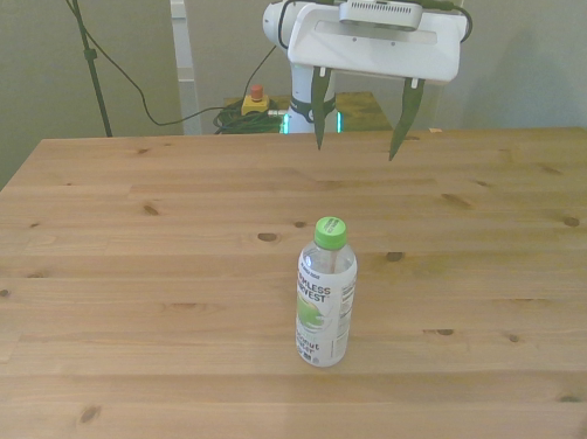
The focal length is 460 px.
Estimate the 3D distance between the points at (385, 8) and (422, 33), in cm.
5.4
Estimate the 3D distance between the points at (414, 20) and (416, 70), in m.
0.06
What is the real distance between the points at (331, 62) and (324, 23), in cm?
4.8
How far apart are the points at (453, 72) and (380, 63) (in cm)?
8.3
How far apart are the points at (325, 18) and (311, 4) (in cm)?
2.4
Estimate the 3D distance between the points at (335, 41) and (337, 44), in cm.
0.5
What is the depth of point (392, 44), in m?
0.54
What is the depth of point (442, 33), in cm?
53.2
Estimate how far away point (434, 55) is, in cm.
53.5
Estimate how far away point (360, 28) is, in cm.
55.1
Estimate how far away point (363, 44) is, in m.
0.55
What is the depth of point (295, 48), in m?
0.56
